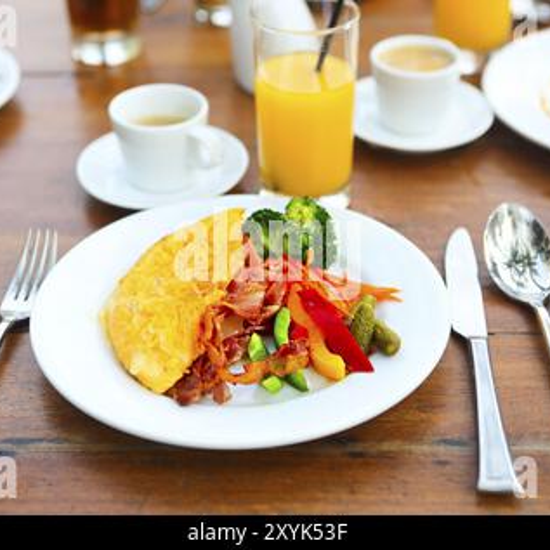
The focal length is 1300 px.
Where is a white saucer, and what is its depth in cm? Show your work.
Location: (129, 196)
Edge pixels: (78, 177), (245, 170)
Apparent size = sqrt((245 - 78)^2 + (177 - 170)^2) = 167 px
Physical size: about 13.0 cm
Distance = focal length * physical size / apparent size = 1300 * 13.0 / 167 = 101.2 cm
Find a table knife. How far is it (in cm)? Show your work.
Location: (481, 363)
Edge pixels: (457, 231), (502, 491)
Apparent size = sqrt((502 - 457)^2 + (491 - 231)^2) = 264 px
Physical size: about 17.1 cm
Distance = focal length * physical size / apparent size = 1300 * 17.1 / 264 = 84.2 cm
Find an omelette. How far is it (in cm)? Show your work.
Location: (172, 299)
Edge pixels: (129, 372), (233, 209)
Apparent size = sqrt((233 - 129)^2 + (372 - 209)^2) = 193 px
Physical size: about 12.3 cm
Distance = focal length * physical size / apparent size = 1300 * 12.3 / 193 = 82.8 cm
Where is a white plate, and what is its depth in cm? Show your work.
Location: (247, 406)
Edge pixels: (32, 337), (445, 344)
Apparent size = sqrt((445 - 32)^2 + (344 - 337)^2) = 413 px
Physical size: about 25.1 cm
Distance = focal length * physical size / apparent size = 1300 * 25.1 / 413 = 79.0 cm
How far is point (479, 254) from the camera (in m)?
0.928
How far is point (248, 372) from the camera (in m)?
0.795
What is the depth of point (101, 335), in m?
0.822
